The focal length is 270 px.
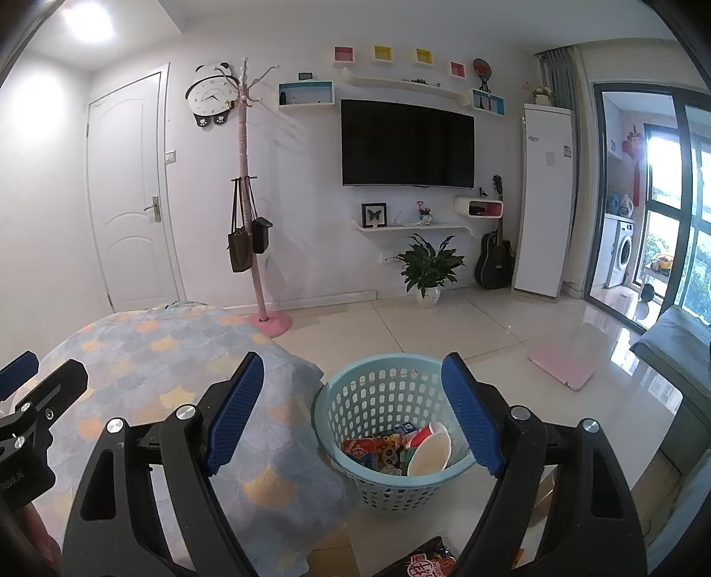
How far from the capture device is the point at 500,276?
2213 mm

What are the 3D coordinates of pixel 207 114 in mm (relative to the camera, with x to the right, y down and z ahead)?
(-987, -1165, 1367)

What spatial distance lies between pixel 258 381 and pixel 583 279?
2834 millimetres

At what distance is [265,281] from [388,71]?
182.3 centimetres

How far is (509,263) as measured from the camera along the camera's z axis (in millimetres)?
2199

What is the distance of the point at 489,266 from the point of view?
7.142ft

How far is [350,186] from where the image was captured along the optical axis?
181.3cm

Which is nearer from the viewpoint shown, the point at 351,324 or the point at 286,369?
the point at 286,369

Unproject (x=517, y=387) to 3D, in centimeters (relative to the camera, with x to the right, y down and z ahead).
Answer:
(48.8, 29.8, 67.5)

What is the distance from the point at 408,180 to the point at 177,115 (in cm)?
175.5

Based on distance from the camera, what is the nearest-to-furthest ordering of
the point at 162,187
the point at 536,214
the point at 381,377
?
the point at 381,377 < the point at 162,187 < the point at 536,214

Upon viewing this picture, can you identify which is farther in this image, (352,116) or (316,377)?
(352,116)

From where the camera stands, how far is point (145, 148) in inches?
53.26

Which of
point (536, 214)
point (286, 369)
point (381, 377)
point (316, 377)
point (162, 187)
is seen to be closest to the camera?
point (286, 369)

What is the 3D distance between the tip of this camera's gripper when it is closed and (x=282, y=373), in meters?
0.253

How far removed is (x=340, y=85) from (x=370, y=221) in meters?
1.029

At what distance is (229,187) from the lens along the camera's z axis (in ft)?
5.372

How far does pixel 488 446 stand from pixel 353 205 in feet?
6.266

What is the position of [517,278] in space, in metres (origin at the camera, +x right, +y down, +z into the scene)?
(1.441, -0.085, 2.120)

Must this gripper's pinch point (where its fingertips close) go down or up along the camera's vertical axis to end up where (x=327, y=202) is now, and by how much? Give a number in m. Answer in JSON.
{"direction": "up", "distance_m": 0.627}

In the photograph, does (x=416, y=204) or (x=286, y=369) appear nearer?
(x=286, y=369)

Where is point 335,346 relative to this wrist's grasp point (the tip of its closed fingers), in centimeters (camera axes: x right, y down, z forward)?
(-11.4, 31.2, 146.9)

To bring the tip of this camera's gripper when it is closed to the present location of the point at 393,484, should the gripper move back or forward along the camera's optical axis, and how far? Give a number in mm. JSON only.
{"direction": "forward", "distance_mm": 124}

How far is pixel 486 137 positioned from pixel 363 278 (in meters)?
1.594

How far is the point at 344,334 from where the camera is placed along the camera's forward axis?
171.8 cm

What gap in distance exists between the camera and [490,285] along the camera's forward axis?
2.231m

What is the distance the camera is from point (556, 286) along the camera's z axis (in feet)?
6.273
